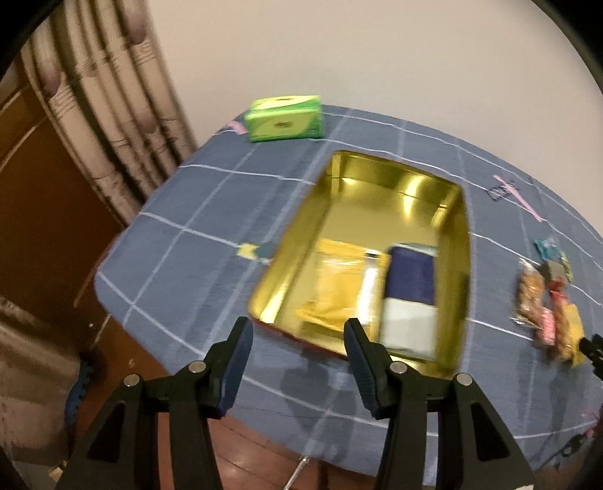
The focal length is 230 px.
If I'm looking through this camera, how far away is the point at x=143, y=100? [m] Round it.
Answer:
0.49 m
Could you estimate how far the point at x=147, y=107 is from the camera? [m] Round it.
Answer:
0.52 m
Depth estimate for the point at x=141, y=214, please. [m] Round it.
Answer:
0.32 m
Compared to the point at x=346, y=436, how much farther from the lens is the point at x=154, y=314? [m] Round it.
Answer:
0.07 m
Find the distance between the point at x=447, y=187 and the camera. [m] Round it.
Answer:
0.24 m
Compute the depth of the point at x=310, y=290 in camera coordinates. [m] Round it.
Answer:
0.23 m
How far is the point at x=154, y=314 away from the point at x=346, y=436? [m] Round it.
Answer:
0.24 m
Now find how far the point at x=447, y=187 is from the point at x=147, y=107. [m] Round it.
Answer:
0.84 m
